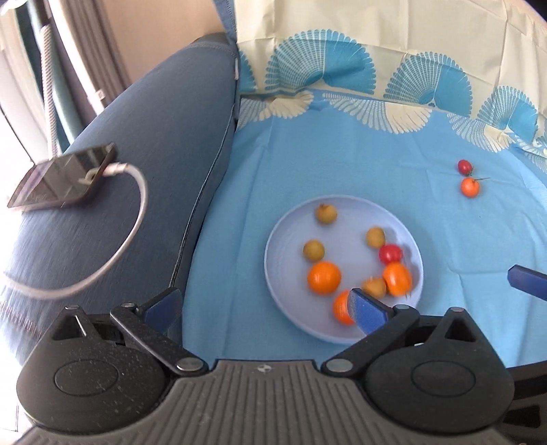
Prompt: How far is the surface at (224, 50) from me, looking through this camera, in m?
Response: 0.468

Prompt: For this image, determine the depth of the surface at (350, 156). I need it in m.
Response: 0.420

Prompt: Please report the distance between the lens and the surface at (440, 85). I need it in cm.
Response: 44.4

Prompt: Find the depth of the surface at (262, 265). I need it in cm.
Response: 30.6

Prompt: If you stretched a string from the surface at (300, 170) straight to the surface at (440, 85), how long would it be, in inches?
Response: 18.1

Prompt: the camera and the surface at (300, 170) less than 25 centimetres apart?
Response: no

